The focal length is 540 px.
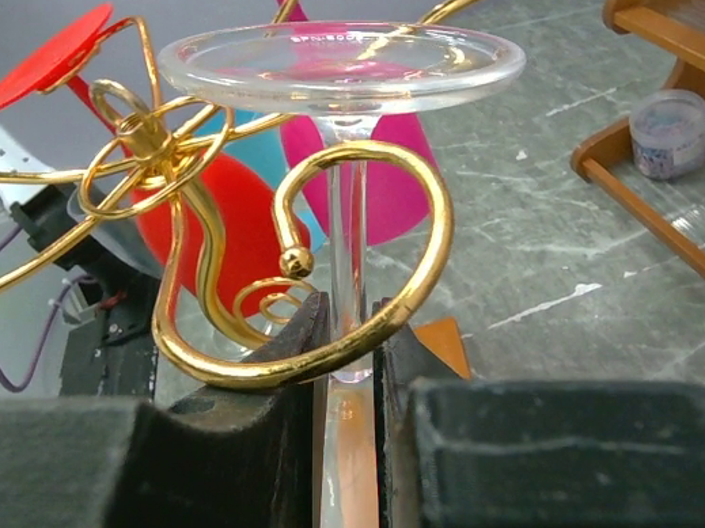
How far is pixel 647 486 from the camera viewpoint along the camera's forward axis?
31mm

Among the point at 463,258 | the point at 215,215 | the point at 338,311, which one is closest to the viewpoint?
the point at 338,311

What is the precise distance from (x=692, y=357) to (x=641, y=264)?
0.088 meters

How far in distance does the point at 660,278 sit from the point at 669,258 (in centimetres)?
2.1

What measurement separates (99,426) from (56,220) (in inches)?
23.08

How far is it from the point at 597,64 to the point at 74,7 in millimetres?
663

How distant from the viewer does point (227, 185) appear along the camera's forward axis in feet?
0.958

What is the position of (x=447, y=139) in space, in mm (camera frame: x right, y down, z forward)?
(111, -146, 611)

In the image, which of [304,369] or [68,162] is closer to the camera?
[304,369]

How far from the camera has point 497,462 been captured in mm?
32

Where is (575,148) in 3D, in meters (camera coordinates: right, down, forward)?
(0.227, -0.118, 0.529)

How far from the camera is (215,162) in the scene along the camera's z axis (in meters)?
0.294

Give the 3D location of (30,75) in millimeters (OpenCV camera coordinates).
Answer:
(-146, -86, 242)

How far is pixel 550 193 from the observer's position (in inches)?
19.97

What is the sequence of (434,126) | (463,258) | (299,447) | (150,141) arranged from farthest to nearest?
(434,126), (463,258), (150,141), (299,447)

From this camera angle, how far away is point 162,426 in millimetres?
37

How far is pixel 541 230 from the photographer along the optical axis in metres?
0.486

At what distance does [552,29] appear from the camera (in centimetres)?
66.2

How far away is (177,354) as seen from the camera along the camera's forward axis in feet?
0.278

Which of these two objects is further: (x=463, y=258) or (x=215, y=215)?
(x=463, y=258)

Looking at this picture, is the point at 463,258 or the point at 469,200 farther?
the point at 469,200

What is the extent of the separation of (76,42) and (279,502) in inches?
9.20

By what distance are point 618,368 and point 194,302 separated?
43.3 cm
